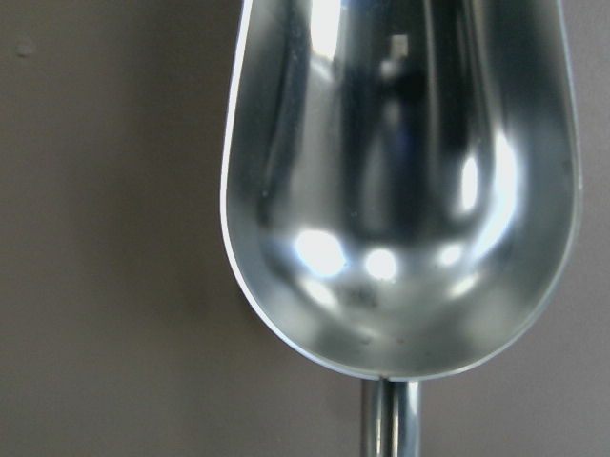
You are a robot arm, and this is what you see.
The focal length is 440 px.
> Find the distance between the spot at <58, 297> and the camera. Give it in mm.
185 millimetres
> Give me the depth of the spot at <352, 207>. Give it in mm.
147 millimetres
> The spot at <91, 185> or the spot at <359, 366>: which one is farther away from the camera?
The spot at <91, 185>
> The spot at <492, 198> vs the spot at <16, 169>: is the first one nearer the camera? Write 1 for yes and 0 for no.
1
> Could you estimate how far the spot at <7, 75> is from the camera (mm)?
162 millimetres
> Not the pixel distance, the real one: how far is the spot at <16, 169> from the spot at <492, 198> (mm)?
177 millimetres
